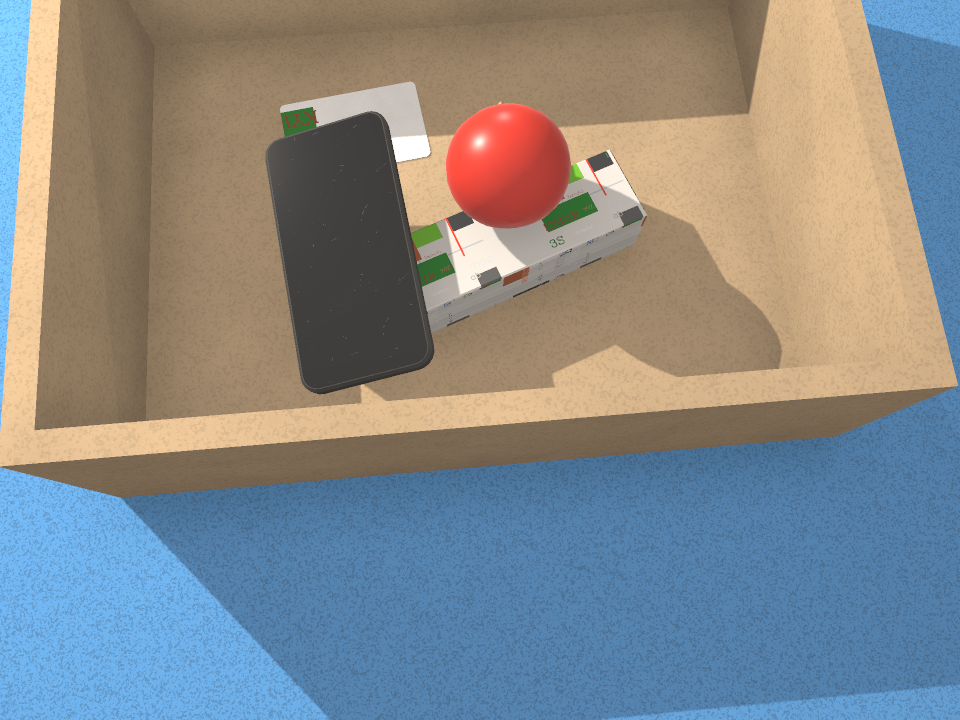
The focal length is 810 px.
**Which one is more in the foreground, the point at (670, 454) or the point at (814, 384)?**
point at (814, 384)

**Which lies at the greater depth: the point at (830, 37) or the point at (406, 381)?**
point at (406, 381)

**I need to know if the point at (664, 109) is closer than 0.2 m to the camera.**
Nope.

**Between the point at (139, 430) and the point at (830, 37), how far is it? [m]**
0.371

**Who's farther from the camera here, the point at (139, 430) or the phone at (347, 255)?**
phone at (347, 255)

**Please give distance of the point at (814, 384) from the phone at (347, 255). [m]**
0.234

